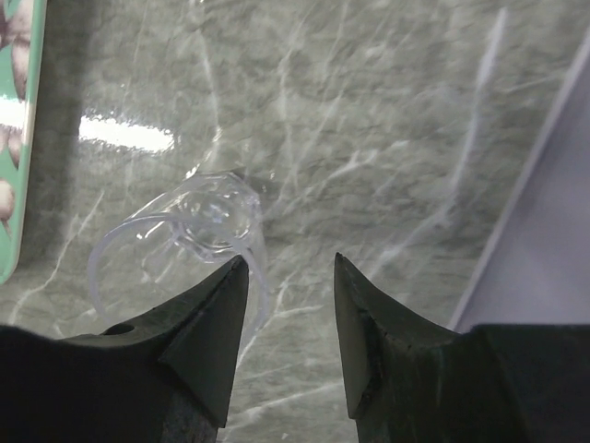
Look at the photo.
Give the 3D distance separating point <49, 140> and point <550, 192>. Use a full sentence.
Between point <49, 140> and point <550, 192>, the distance is 25.7 centimeters.
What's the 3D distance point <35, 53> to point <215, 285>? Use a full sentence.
The straight-line distance between point <35, 53> and point <215, 285> is 12.1 centimeters.
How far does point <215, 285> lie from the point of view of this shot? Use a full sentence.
The range from the camera to point <215, 285> is 10.6 centimeters.
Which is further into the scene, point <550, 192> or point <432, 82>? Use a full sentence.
As for point <550, 192> and point <432, 82>, the farther away is point <550, 192>.
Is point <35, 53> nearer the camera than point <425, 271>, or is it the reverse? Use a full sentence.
Point <35, 53> and point <425, 271> differ in depth, and the closer of them is point <35, 53>.
